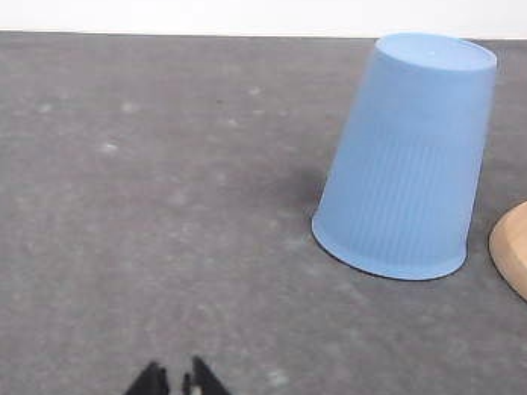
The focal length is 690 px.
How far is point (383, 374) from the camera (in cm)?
30.2
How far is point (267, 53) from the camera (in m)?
0.679
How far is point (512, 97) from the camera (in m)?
0.604
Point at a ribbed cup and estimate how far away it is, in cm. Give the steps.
Location: (392, 215)
Opposite edges: (383, 274), (423, 34)
Size in pixels = sqrt((423 - 383)^2 + (274 - 34)^2) = 243 px
Real size ≈ 12.5 cm
Distance = focal length * real size / size in pixels = 690 * 12.5 / 243 = 35.5 cm
